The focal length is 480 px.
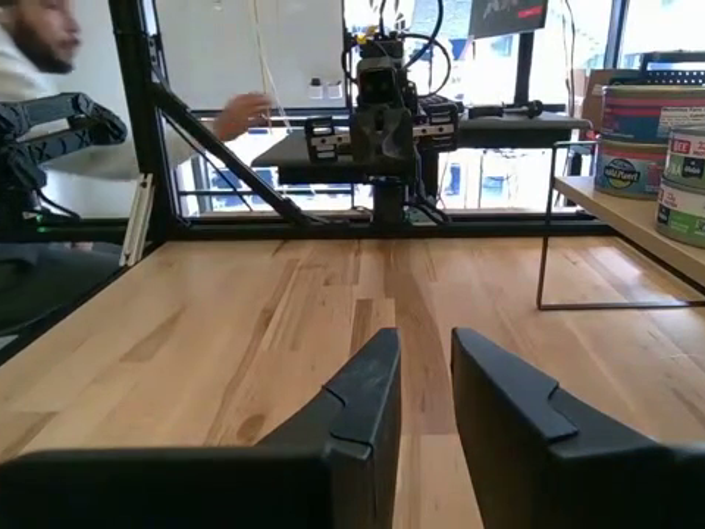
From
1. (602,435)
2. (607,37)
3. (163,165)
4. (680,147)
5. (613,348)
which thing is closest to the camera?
(602,435)

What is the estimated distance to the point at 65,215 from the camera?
797 mm

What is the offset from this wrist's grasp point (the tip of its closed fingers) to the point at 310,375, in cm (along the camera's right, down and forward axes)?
(-5.3, 7.6, 30.3)

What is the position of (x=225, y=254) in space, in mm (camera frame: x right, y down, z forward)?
(-183, -14, 709)

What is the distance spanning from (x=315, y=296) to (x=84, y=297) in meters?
0.28

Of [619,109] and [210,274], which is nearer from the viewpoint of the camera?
[619,109]

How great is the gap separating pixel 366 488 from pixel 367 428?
10 mm

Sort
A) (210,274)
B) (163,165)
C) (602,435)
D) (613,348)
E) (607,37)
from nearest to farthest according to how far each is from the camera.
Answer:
(602,435) → (613,348) → (210,274) → (163,165) → (607,37)

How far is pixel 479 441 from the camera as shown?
83 millimetres

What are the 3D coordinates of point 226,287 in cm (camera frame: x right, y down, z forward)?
(-15.2, 2.8, 59.6)

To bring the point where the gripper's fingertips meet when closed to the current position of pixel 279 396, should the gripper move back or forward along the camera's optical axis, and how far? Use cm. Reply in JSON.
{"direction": "forward", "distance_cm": 27.9}

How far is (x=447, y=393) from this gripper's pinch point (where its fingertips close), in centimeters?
29.1

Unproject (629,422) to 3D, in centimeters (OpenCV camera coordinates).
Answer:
(20.3, 11.6, 33.5)

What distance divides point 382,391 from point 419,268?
0.56 meters

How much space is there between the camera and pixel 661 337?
43.9 centimetres

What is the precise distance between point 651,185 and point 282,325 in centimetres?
35.8

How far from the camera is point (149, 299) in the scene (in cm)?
57.2

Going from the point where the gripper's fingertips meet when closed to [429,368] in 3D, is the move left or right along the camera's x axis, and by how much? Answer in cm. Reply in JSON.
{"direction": "right", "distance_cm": 4.9}

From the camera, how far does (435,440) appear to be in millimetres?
331

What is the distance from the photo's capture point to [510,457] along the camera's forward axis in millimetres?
68

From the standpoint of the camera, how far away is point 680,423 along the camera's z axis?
33.0cm

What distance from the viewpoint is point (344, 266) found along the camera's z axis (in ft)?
2.12

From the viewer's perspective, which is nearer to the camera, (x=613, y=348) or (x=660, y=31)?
(x=613, y=348)

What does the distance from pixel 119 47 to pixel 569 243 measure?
715 mm

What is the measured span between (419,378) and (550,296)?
227 millimetres

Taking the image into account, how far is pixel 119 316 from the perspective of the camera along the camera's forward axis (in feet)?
1.74

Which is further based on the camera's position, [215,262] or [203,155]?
[203,155]
